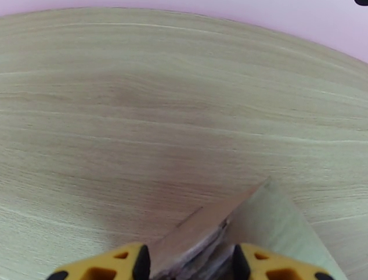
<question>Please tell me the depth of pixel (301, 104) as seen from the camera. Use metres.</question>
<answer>0.334 metres</answer>
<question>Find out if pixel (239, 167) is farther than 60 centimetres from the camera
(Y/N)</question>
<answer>N</answer>
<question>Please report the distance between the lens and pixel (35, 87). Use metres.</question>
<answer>0.283 metres</answer>
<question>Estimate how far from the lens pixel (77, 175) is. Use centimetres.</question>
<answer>25.5 centimetres</answer>
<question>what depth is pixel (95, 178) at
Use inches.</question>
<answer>10.1 inches</answer>
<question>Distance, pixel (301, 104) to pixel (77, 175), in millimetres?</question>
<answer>320 millimetres</answer>
